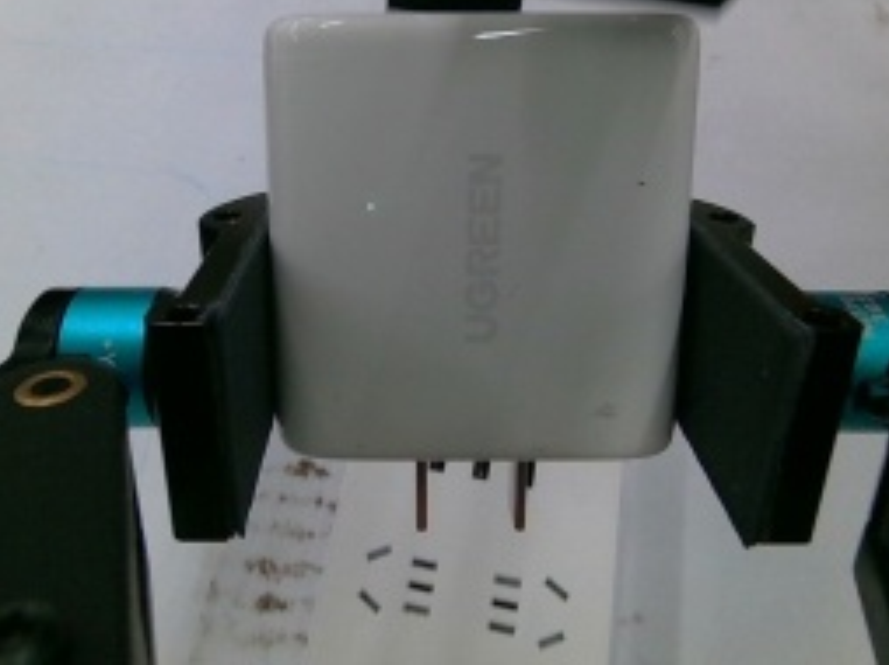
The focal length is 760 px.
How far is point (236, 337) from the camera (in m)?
0.078
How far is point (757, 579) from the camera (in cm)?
24.0
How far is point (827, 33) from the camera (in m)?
0.339
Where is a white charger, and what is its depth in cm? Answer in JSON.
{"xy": [484, 131], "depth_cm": 8.5}
